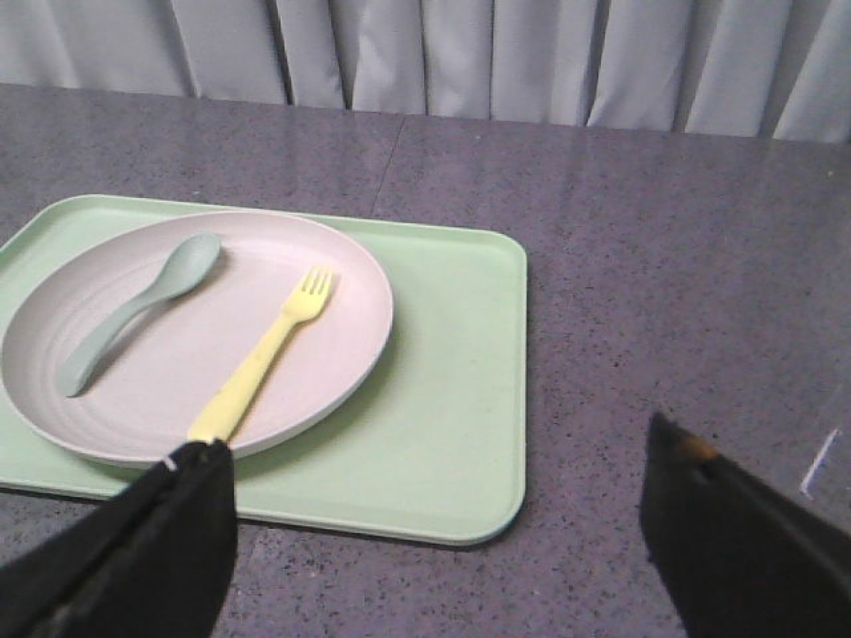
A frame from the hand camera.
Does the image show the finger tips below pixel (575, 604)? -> No.
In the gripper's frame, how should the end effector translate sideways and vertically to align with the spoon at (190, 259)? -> To line the gripper up with the spoon at (190, 259) in its own frame, it should move 167 millimetres to the left and 62 millimetres down.
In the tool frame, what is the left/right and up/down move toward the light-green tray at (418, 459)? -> Shift 6 millimetres to the left and 131 millimetres down.
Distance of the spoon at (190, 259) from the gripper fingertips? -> Around 386 millimetres, I'd say.
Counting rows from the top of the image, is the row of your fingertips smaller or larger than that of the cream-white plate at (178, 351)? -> The row number is larger for the fingertips.
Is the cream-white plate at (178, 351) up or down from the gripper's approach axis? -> You'd move down.
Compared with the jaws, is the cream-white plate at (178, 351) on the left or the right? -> Looks like left.
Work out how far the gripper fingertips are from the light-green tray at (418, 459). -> The gap is 242 millimetres.
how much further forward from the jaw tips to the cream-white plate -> The cream-white plate is 277 millimetres ahead.
